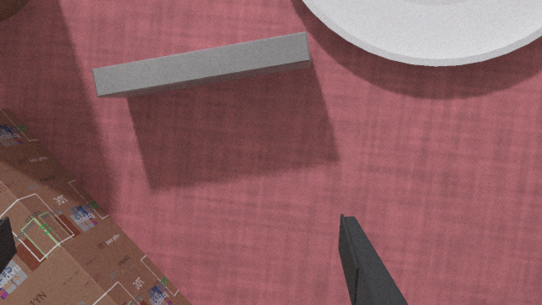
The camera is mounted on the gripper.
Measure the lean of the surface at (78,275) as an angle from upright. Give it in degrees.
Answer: 90 deg
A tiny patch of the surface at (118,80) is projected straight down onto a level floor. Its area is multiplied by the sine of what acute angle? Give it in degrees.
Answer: 90 deg
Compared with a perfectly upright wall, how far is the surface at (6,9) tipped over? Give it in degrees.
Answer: 5 deg
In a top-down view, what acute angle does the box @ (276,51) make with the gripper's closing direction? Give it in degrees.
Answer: 9 deg
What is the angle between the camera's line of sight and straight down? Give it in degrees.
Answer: 7 deg
